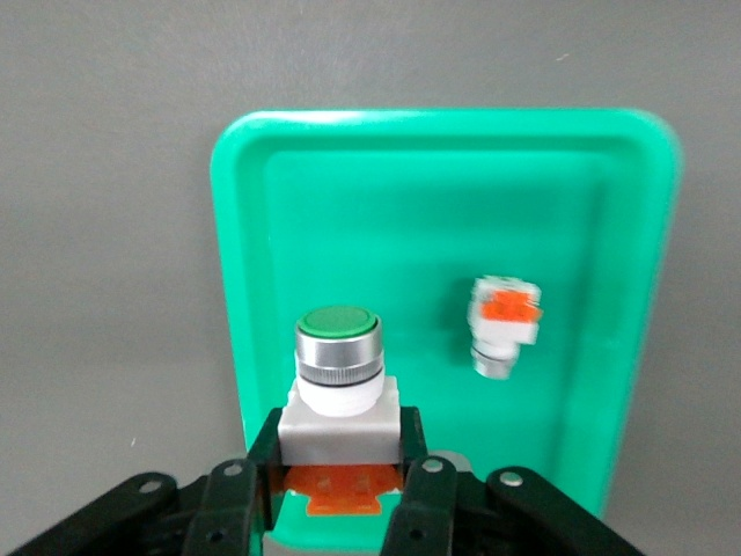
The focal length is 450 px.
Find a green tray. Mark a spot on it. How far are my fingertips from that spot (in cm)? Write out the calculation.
Where the fingertips would meet: pixel (345, 452), depth ≈ 16.4 cm
Green tray: pixel (379, 211), depth ≈ 28.8 cm
Forward = object depth − fingertip depth = 28.8 − 16.4 = 12.4 cm
Right of the fingertips ≈ 1.4 cm
Down from the fingertips ≈ -10.8 cm
Distance = √(forward² + right² + down²) = √(12.4² + 1.4² + (-10.8)²) = 16.5 cm
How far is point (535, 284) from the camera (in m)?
0.302
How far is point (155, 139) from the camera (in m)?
0.278
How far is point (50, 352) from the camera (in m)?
0.335
